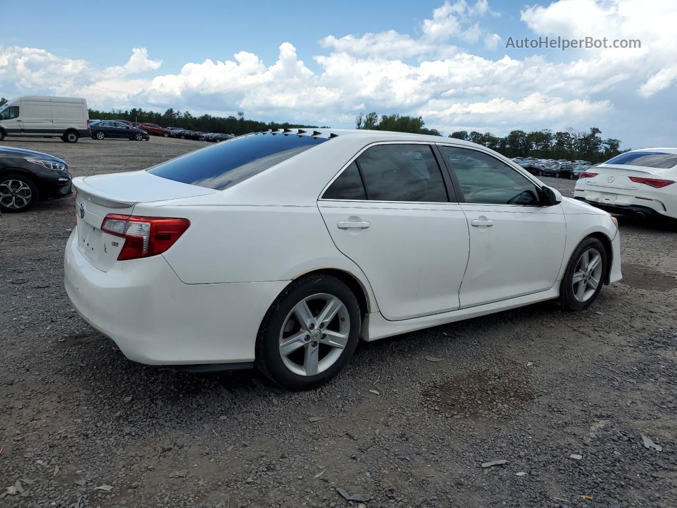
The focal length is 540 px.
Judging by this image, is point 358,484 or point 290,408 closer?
point 358,484

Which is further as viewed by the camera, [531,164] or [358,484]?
[531,164]

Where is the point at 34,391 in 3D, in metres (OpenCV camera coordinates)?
(-1.76, 0.80, 3.14)

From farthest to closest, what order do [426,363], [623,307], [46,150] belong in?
1. [46,150]
2. [623,307]
3. [426,363]

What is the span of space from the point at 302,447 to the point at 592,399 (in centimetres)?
187

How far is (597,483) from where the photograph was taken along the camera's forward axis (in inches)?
101

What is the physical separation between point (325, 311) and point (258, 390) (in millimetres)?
639

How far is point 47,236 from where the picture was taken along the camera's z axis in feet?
23.7

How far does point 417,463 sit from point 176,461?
45.8 inches

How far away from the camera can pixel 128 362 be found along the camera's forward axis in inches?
140

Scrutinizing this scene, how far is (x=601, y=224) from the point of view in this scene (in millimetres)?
4984

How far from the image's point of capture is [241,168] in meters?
3.26

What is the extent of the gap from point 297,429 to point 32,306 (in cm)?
285

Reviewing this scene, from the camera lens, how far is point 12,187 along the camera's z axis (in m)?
8.57

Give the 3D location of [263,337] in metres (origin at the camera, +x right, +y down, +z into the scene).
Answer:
(-0.41, 0.46, 2.99)

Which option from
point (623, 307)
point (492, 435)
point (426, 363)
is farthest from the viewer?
point (623, 307)

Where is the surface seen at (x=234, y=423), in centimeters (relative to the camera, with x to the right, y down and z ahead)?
(-57, 92, 295)

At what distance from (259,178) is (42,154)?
7843 mm

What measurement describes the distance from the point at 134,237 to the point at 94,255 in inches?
18.1

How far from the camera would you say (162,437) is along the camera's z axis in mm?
2777

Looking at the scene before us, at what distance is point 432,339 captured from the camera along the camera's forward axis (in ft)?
14.0

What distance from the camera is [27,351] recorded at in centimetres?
364

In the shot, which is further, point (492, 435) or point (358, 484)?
point (492, 435)
